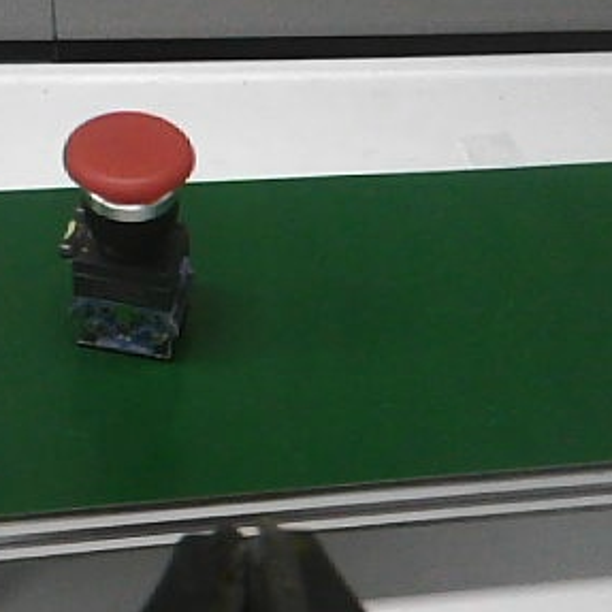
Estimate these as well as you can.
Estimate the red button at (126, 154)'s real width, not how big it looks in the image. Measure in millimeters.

38

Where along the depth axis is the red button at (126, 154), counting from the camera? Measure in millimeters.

310

